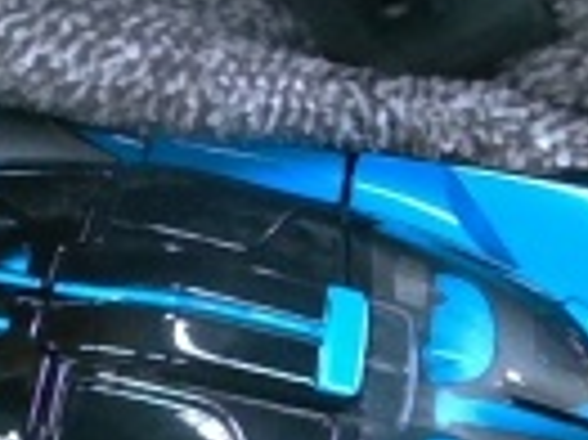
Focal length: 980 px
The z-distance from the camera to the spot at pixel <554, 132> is 121 mm.
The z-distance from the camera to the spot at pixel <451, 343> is 106 mm.
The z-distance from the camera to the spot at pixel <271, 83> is 113 mm.
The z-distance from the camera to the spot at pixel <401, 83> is 117 mm.
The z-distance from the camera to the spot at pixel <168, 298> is 95 mm.
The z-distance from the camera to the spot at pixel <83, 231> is 100 mm.
